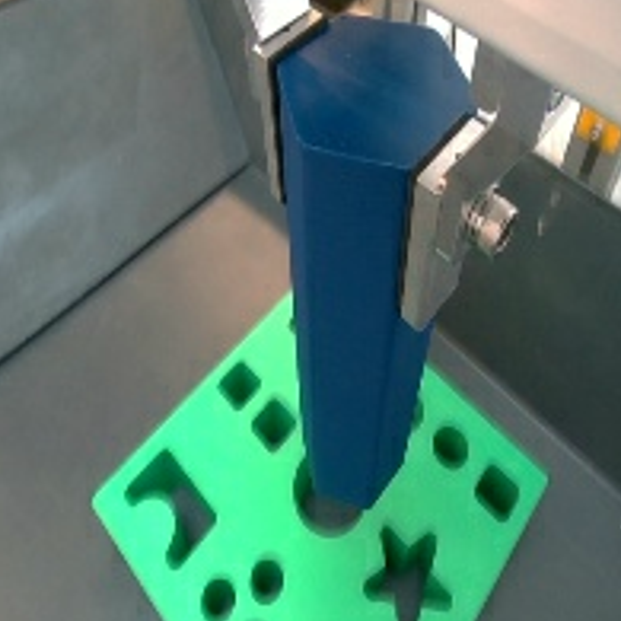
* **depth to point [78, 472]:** 0.41 meters
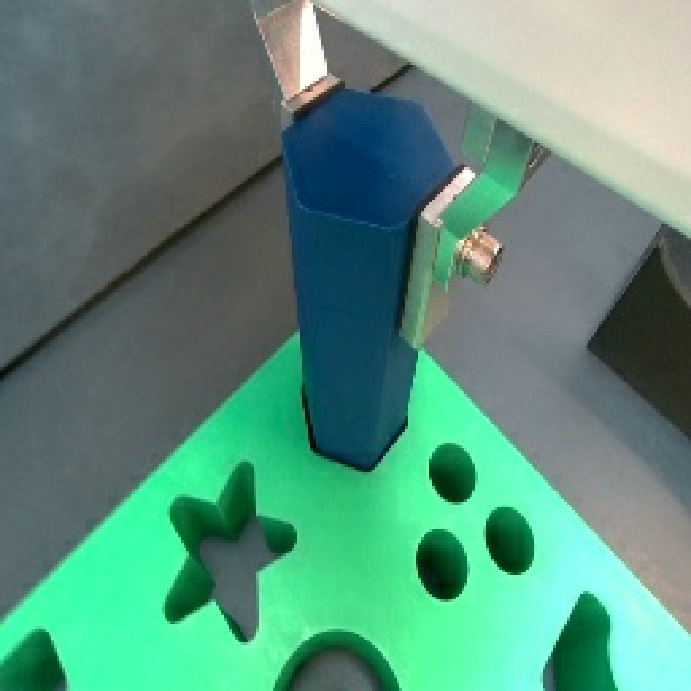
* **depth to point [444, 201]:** 0.11 meters
